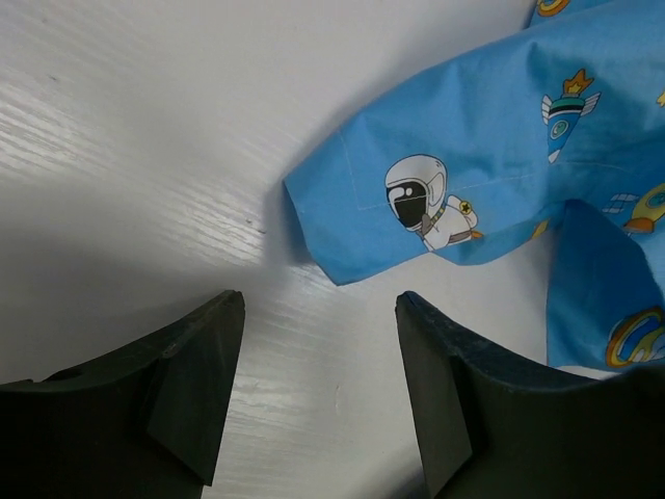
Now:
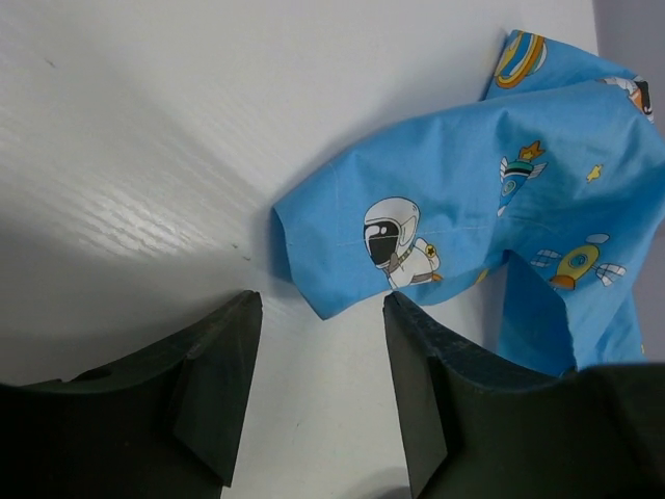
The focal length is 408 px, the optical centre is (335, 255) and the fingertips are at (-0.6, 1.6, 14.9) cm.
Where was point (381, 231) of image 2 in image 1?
[407, 192]
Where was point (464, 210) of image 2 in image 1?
[501, 160]
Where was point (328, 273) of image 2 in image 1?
[351, 239]
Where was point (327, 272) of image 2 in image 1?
[350, 239]
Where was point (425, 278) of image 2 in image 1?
[464, 236]
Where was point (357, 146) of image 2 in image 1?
[367, 107]
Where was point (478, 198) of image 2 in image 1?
[516, 144]
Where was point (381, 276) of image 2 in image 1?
[415, 238]
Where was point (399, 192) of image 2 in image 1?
[418, 150]
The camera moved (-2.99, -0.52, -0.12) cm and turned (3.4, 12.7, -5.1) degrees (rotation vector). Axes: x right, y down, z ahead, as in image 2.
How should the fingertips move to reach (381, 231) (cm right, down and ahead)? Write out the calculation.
In image 1: (407, 192)
Lens distortion: small
With the camera's turn undone = (407, 192) rotated by (-3.4, -12.7, 5.1) degrees = (320, 220)
Disparity in x = 320 - 381 = -61 px
Pixels from centre = 320 - 335 = -15 px
Depth = (focal length * move right - pixels from centre * move ahead) / disparity = (408 * (-2.99) - (-15) * (-0.12)) / (-61) = (-1219.92 - 1.8) / (-61) = -1221.72 / (-61) = 20.0 cm
Right of the camera = (x - centre x) * depth / focal length = (381 - 335) * 20.0 / 408 = 2.3 cm
Down from the camera = (y - centre y) * depth / focal length = (231 - 255) * 20.0 / 408 = -1.2 cm
From the fingertips = (right, down, depth) - fingertips = (2.3, -1.2, 20.0) - (-0.6, 1.6, 14.9) = (2.9, -2.8, 5.1) cm
Between the fingers? no
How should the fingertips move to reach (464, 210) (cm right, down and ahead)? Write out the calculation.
In image 1: (501, 160)
Lens distortion: small
With the camera's turn undone = (501, 160) rotated by (-3.4, -12.7, 5.1) degrees = (408, 200)
Disparity in x = 408 - 464 = -56 px
Pixels from centre = 408 - 335 = 73 px
Depth = (focal length * move right - pixels from centre * move ahead) / disparity = (408 * (-2.99) - 73 * (-0.12)) / (-56) = (-1219.92 - (-8.76)) / (-56) = -1211.16 / (-56) = 21.6 cm
Right of the camera = (x - centre x) * depth / focal length = (464 - 335) * 21.6 / 408 = 6.8 cm
Down from the camera = (y - centre y) * depth / focal length = (210 - 255) * 21.6 / 408 = -2.4 cm
From the fingertips = (right, down, depth) - fingertips = (6.8, -2.4, 21.6) - (-0.6, 1.6, 14.9) = (7.4, -4.0, 6.7) cm
Between the fingers? no
